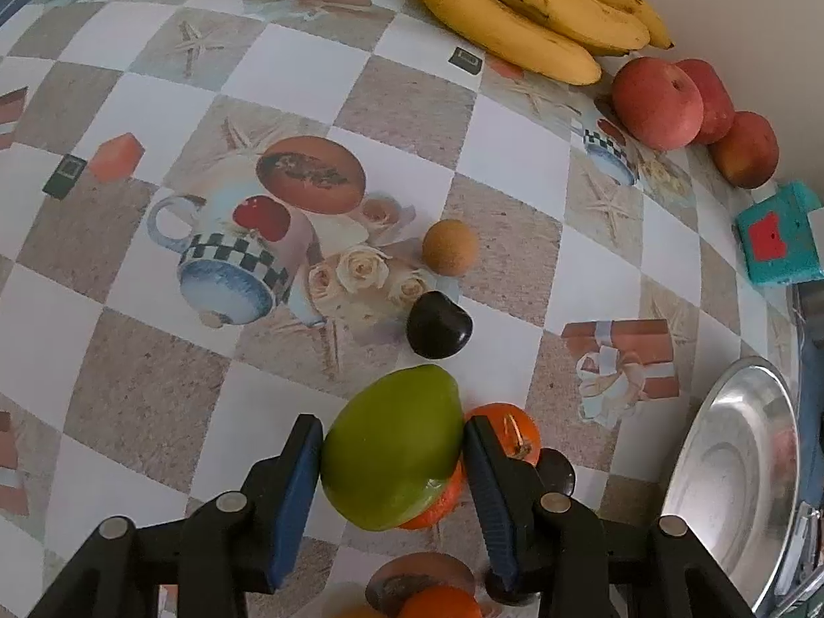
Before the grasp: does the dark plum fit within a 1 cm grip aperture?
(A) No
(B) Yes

A

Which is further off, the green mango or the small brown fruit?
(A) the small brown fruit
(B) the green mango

A

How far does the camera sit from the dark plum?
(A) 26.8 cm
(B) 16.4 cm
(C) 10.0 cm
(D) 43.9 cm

B

